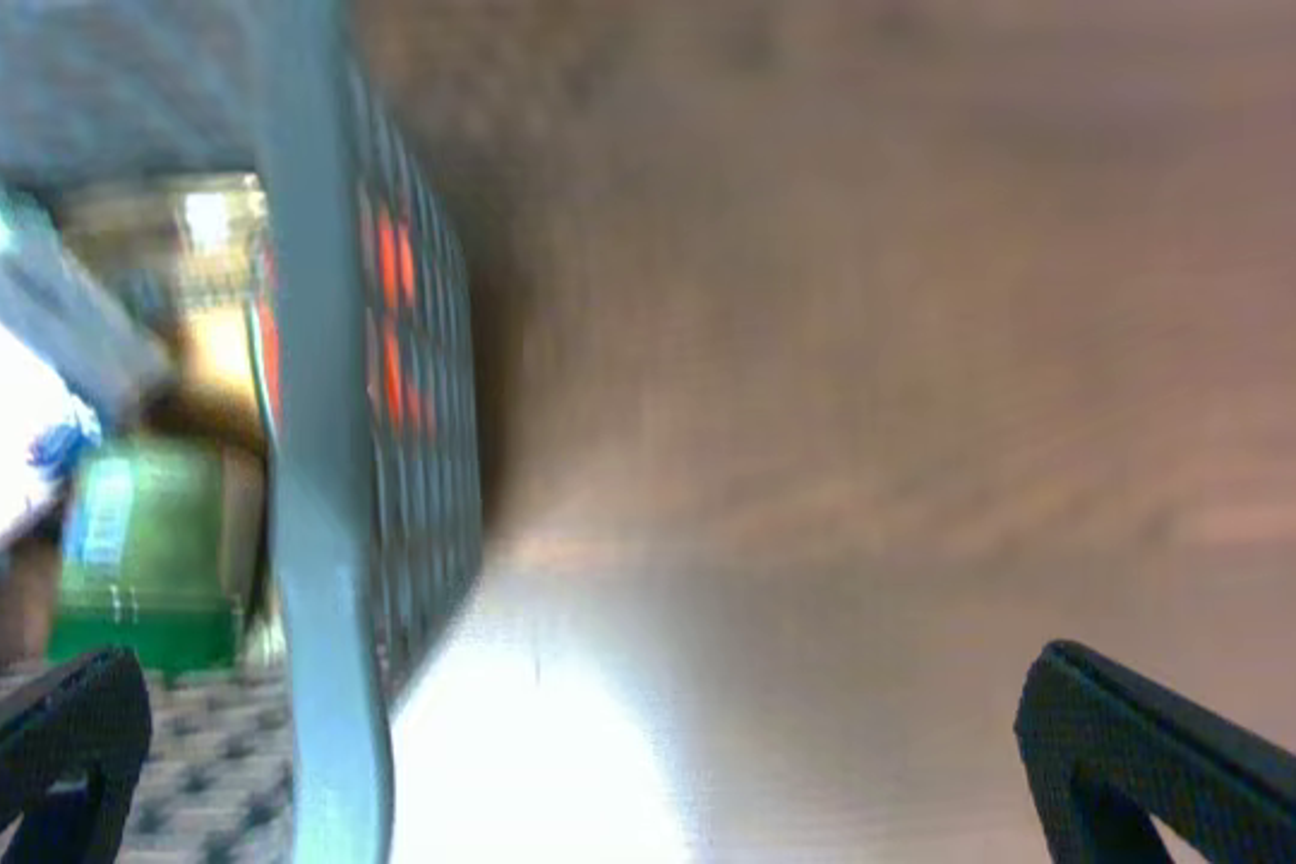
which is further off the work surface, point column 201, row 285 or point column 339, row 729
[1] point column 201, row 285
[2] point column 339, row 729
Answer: [2]
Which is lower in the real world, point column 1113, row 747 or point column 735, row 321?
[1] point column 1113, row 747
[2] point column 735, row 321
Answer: [2]
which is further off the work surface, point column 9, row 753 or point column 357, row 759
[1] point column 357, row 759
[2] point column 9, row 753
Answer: [2]
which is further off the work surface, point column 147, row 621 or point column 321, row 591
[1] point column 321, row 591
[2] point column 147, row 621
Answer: [1]
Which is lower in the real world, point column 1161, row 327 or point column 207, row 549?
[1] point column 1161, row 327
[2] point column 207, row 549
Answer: [1]
